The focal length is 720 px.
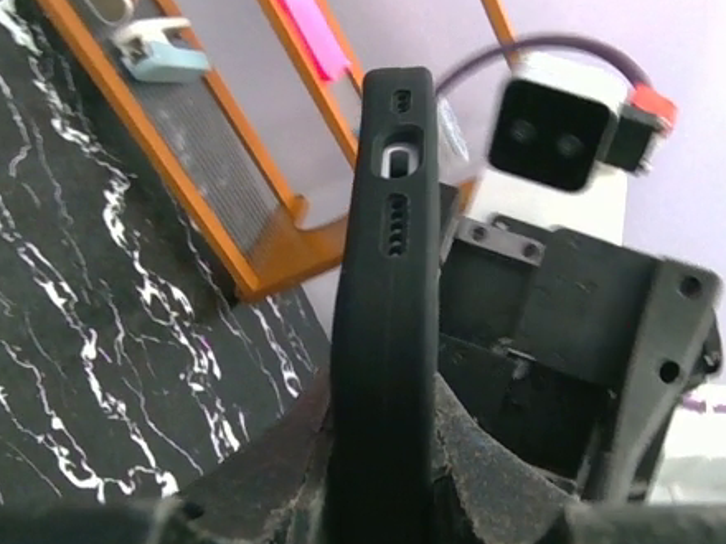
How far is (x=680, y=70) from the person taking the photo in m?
0.659

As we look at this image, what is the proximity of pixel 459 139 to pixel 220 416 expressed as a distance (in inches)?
11.35

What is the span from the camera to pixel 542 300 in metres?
0.252

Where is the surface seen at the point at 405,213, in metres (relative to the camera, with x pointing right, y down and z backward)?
(0.006, -0.008, -0.101)

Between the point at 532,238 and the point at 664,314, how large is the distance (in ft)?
0.188

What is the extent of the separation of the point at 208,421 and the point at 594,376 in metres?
0.341

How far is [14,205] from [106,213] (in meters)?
0.082

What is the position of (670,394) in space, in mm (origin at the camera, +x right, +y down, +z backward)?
(93, 37, -210)

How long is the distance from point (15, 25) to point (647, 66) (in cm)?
53.0

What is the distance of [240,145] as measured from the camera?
2.331 ft

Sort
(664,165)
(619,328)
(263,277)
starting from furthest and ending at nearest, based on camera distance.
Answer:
(664,165) → (263,277) → (619,328)

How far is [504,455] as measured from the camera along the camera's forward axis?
0.094 meters

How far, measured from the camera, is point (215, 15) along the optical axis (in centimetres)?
70.6

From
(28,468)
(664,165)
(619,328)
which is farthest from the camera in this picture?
(664,165)

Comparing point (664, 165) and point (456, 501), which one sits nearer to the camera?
point (456, 501)

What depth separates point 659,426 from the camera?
0.203 meters

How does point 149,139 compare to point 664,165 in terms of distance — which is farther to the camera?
point 664,165

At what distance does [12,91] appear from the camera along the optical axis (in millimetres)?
460

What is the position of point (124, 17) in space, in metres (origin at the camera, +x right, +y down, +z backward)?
(-0.181, -0.194, -0.557)

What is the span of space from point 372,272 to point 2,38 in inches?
18.35

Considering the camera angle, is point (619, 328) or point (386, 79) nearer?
point (386, 79)

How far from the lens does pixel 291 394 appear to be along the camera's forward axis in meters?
0.645

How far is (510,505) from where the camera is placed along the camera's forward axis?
2.99 inches
